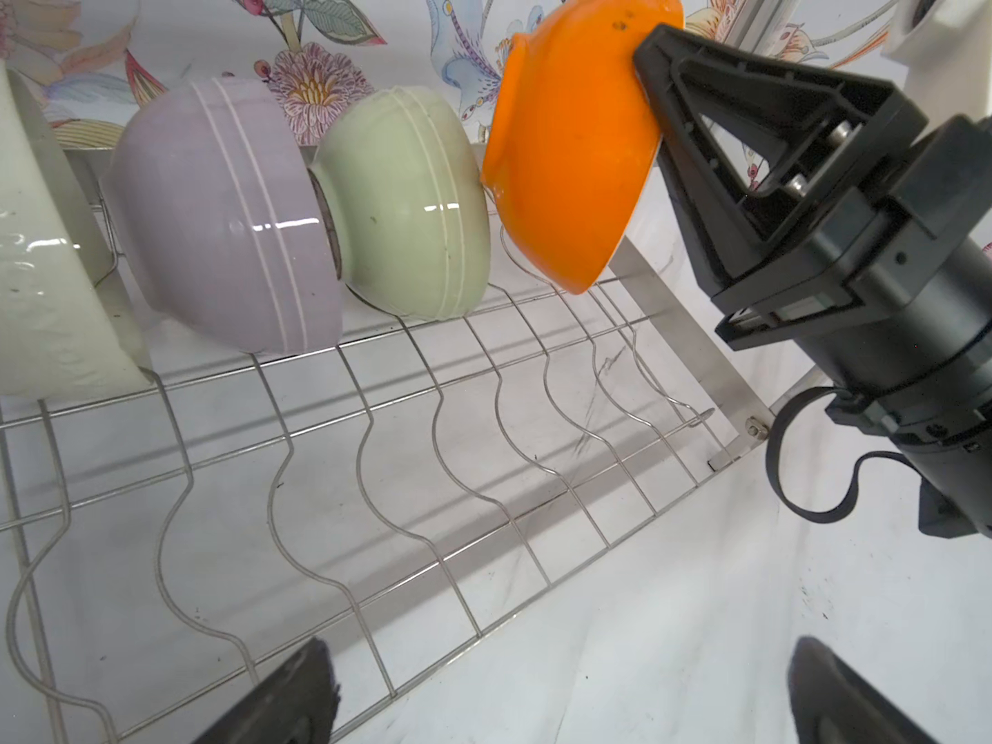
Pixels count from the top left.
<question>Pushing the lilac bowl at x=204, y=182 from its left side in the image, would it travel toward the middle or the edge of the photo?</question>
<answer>the middle</answer>
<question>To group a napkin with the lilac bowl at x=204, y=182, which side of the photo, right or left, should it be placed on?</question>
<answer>left</answer>
